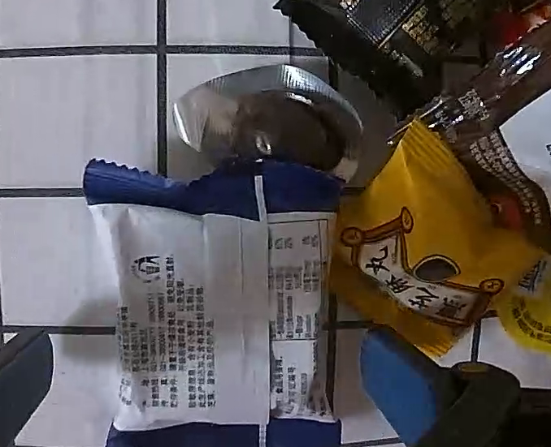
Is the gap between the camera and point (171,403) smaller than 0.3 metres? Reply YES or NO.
YES
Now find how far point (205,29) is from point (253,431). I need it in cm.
I get 10.5 centimetres.
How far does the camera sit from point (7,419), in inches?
Maybe 4.0 inches.
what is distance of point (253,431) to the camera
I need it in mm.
Approximately 151 millimetres.
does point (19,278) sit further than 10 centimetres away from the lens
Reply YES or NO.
YES
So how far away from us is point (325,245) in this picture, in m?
Around 0.140 metres.
